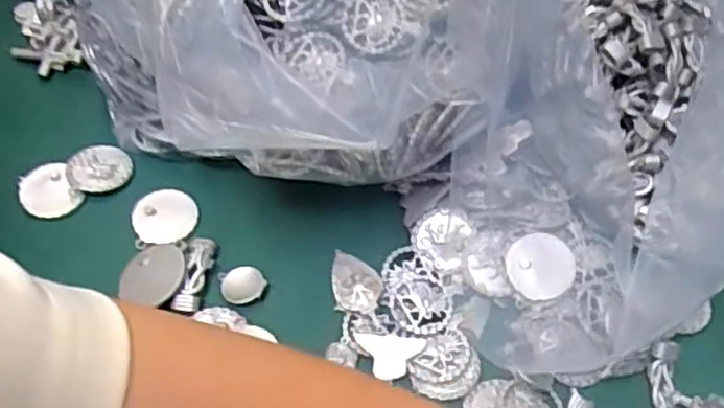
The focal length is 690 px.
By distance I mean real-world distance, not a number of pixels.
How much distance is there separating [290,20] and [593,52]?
0.173 m

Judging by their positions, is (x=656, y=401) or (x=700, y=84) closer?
(x=656, y=401)

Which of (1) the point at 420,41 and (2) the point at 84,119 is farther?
(2) the point at 84,119

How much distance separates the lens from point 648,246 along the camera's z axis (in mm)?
374

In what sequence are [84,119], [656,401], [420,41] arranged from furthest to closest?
[84,119], [420,41], [656,401]

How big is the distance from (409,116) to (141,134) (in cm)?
17.1

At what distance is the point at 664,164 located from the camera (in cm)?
38.2

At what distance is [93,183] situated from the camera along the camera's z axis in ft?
1.385

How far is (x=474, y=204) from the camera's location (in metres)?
0.398

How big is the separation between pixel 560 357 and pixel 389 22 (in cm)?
19.9

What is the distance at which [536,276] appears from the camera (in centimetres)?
36.9

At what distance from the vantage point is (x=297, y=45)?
1.215ft

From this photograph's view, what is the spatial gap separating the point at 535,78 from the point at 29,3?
35.6 cm

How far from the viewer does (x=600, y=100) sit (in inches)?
15.65

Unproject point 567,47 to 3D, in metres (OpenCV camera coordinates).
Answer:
(0.119, -0.089, 0.398)

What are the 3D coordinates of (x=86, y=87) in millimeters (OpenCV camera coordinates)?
(-186, -78, 479)

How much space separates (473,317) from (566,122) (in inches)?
4.91

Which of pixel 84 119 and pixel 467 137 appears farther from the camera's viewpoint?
pixel 84 119

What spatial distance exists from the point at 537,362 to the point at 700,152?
15.2cm

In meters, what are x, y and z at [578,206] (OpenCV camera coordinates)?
(0.127, 0.002, 0.398)

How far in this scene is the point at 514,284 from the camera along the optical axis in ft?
1.214

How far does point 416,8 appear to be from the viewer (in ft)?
1.225

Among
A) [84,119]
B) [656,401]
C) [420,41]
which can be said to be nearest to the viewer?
[656,401]
